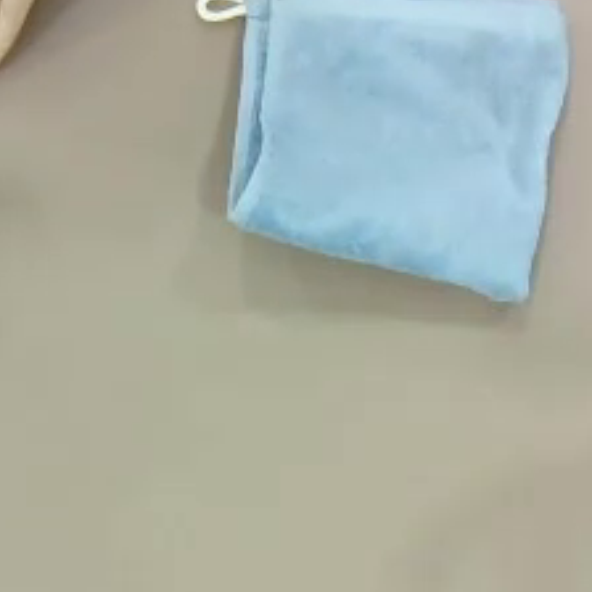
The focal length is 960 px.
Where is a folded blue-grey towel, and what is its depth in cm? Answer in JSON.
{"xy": [400, 120], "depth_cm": 49.8}
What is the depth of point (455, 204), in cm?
48.4
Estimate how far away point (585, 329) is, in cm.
49.4
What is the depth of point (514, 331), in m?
0.50
